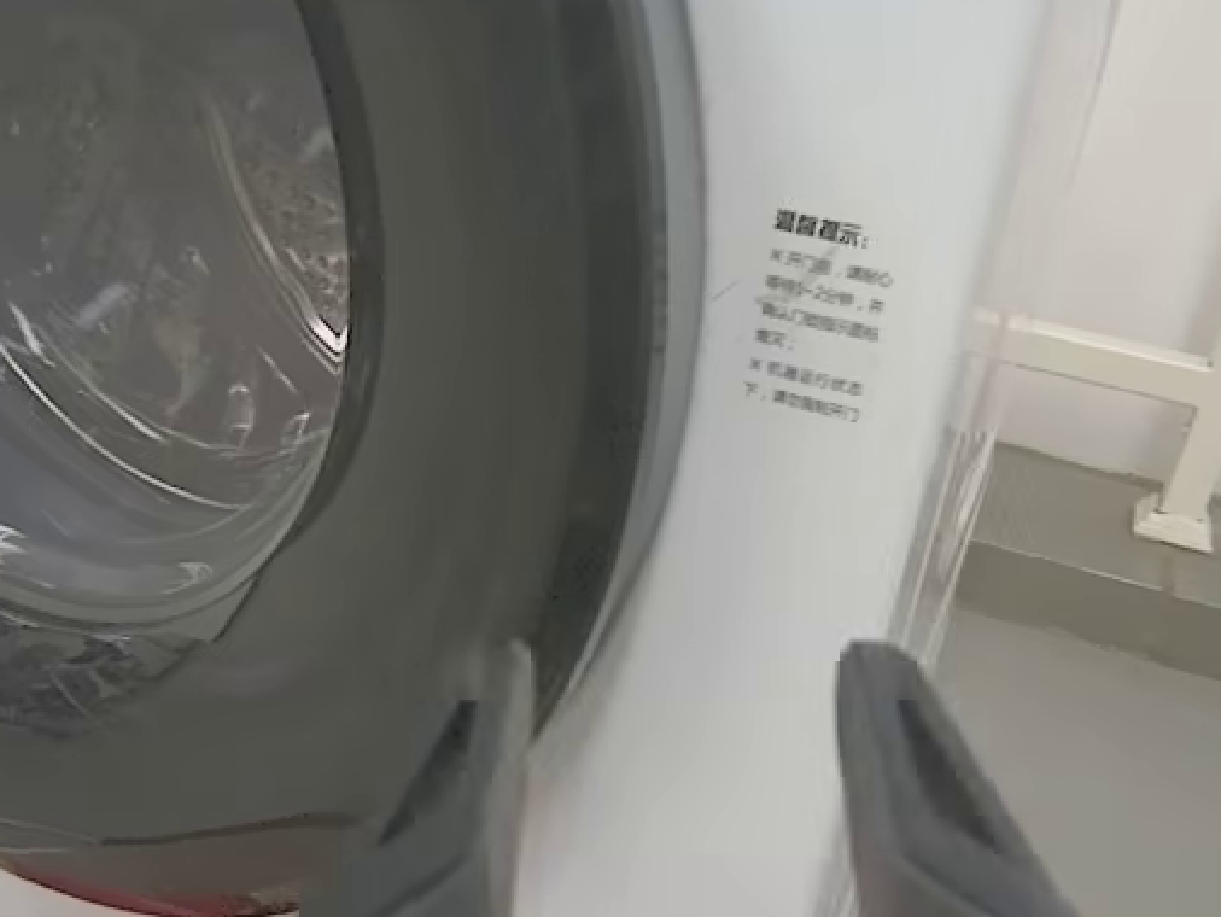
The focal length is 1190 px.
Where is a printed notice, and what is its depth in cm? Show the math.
Pixel: (811, 358)
Endpoints: (801, 415), (836, 218)
Apparent size = √((836 - 801)² + (415 - 218)²) = 200 px
Actual size ≈ 4.7 cm
Distance from the camera = focal length × actual size / apparent size = 1190 × 4.7 / 200 = 28.0 cm
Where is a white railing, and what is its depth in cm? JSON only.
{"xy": [1219, 382], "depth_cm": 109.7}
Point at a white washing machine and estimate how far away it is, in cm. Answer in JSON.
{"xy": [223, 68], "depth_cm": 34.6}
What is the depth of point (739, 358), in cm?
29.3
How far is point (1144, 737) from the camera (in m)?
1.010
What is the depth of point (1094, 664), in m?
1.101
